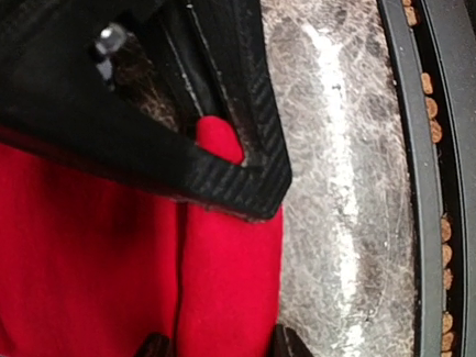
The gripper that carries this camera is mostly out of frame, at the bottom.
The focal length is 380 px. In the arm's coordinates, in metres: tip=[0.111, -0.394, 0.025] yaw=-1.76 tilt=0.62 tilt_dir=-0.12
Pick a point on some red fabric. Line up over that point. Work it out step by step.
Red fabric: pixel (50, 265)
Spot straight below the gripper: (221, 343)
Gap right in the picture ≈ -0.055 m
Gap up in the picture ≈ 0.019 m
Picture right, in the arm's axes = (cos(yaw), sin(yaw)) = (cos(-1.76), sin(-1.76)) = (-0.188, -0.982)
Picture up, in the arm's axes = (-sin(yaw), cos(yaw)) = (0.982, -0.188)
Move = gap right × picture right + gap up × picture up = -0.055 × (-0.188, -0.982) + 0.019 × (0.982, -0.188) = (0.029, 0.050) m
Goal = tip + move = (0.111, -0.394) + (0.029, 0.050) = (0.140, -0.344) m
Length of the move = √(0.029² + 0.050²) = 0.058 m
Lined up already (within 0.02 m)? 0.058 ≥ 0.02, so no
